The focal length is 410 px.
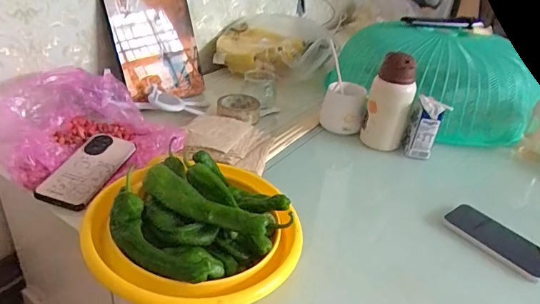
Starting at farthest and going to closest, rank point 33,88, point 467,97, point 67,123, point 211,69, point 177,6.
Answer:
point 211,69, point 177,6, point 467,97, point 67,123, point 33,88

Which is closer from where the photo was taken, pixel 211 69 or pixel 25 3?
pixel 25 3

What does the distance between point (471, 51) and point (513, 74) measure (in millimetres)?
98

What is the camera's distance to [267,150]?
2.388ft

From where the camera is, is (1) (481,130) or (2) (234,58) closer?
(1) (481,130)

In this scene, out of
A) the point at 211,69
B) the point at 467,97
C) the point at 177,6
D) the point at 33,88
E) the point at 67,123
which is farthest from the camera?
the point at 211,69

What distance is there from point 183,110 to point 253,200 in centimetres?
36.8

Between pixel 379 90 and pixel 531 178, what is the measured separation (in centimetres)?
37.7

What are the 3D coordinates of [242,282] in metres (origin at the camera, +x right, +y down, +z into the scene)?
(-0.031, 0.146, 0.460)

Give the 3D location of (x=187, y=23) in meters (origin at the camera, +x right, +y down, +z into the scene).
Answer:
(-0.197, -0.305, 0.978)

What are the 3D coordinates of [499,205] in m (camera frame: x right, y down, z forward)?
(0.486, 0.114, 0.869)

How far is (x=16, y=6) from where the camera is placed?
2.206 feet

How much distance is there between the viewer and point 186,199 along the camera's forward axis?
0.480m

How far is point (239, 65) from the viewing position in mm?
1036

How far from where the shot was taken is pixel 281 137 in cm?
80.7

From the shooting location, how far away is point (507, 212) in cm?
86.8

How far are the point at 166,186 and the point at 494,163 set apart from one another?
688 millimetres

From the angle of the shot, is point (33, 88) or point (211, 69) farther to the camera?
point (211, 69)

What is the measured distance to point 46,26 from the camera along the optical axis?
28.74 inches

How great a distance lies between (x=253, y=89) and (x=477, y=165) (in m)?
0.500

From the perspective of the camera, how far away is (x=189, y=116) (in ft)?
2.784

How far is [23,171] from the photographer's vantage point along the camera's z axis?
595mm

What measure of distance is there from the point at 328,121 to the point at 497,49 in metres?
0.437
